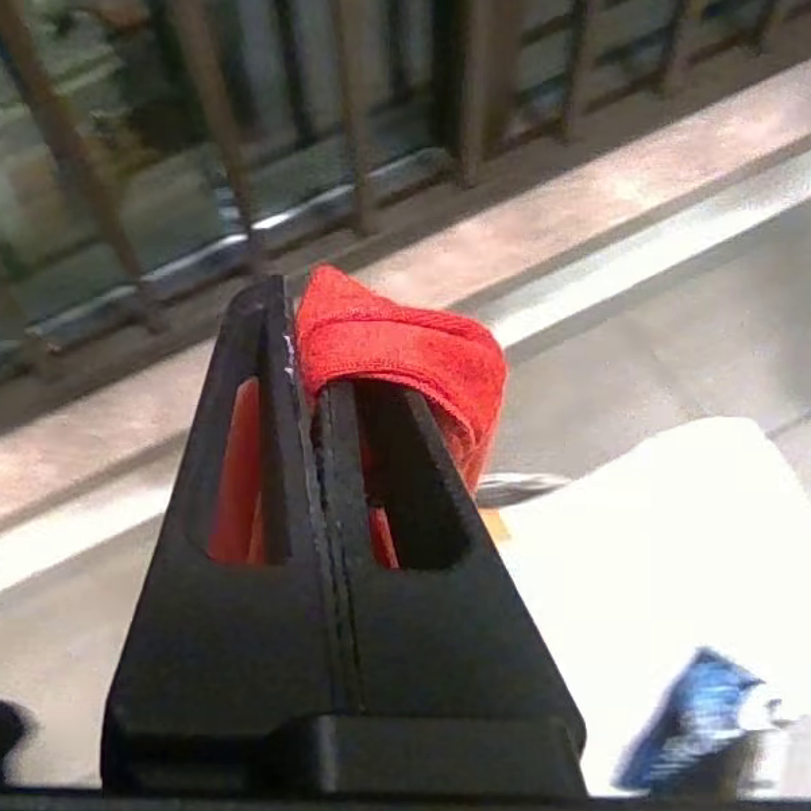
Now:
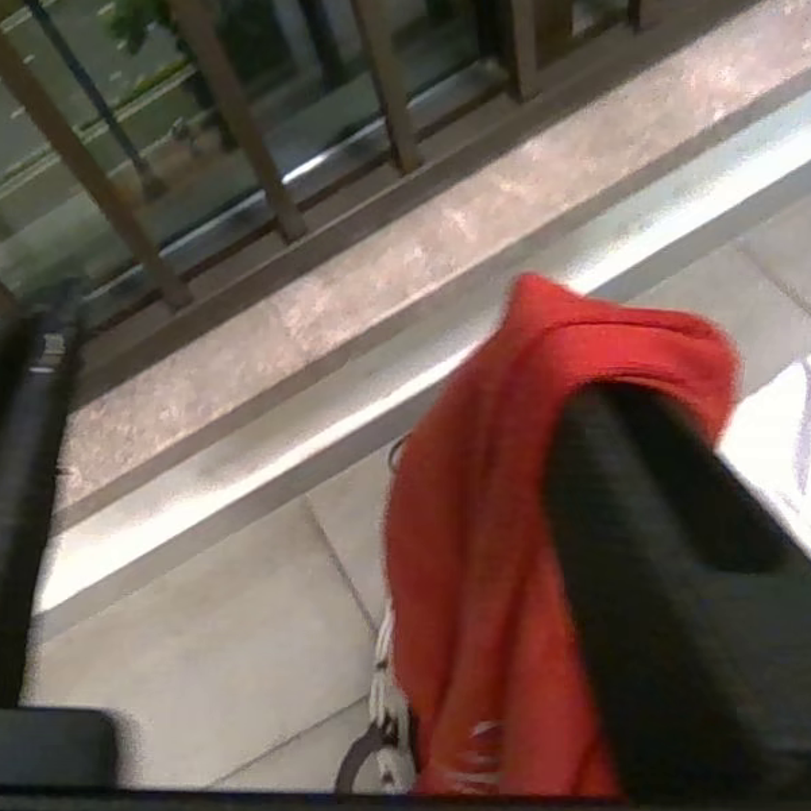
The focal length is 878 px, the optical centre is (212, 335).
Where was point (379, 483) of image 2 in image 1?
hidden
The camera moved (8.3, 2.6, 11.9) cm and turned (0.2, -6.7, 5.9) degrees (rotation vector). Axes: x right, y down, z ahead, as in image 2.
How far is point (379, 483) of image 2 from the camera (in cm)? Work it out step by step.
Match in image 1: hidden, so can't triangulate
Estimated depth ≈ 105.2 cm
